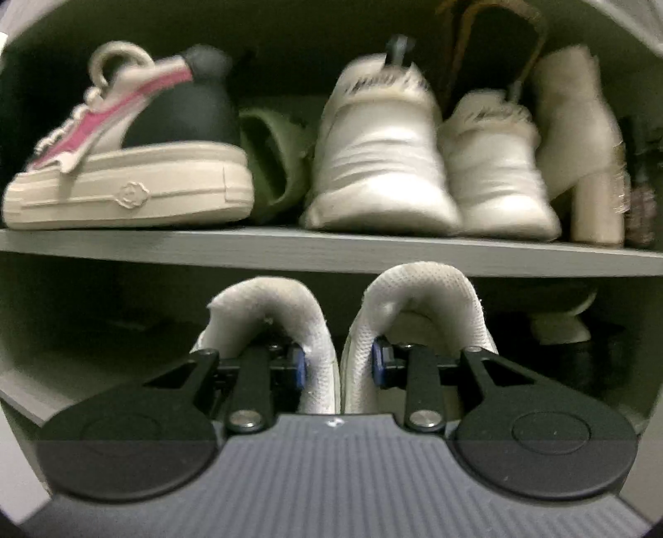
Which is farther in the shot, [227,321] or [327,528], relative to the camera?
[227,321]

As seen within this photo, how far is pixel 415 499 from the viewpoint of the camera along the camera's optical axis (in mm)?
40

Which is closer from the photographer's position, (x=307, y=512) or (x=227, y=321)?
(x=307, y=512)

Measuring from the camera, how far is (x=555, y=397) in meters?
0.056

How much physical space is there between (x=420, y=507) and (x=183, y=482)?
0.133 feet

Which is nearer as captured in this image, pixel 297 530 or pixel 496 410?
pixel 297 530

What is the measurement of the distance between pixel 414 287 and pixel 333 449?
0.063 m

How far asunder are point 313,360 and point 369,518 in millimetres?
65

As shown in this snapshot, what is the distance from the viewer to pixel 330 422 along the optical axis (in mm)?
61

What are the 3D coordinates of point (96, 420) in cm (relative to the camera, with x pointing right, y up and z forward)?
(-5.5, -3.4, 4.8)

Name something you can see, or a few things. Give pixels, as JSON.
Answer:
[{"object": "slide", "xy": [273, 165]}, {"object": "heeled boot", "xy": [579, 145]}, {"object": "platform sneaker", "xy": [124, 182]}]

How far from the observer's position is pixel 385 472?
1.83 inches

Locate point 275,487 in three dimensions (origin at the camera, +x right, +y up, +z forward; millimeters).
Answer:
(-11, -37, 42)

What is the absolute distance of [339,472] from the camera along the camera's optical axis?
47 millimetres

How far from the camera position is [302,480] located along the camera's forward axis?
0.045 metres

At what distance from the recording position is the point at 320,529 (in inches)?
1.37

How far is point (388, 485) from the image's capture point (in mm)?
44
